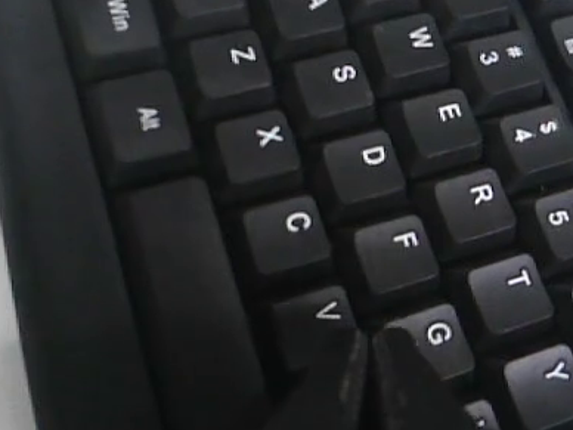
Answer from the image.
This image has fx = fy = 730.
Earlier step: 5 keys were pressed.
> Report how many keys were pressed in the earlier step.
5 keys
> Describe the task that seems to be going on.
The gripper seems to be reaching down to press keys on a keyboard.
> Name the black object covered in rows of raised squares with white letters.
It is a computer keyboard.
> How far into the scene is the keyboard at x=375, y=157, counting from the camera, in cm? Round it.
Looks like 15 centimeters.
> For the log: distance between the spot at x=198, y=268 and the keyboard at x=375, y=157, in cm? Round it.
Around 4 centimeters, point to point.
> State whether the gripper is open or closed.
It looks closed or nearly closed.
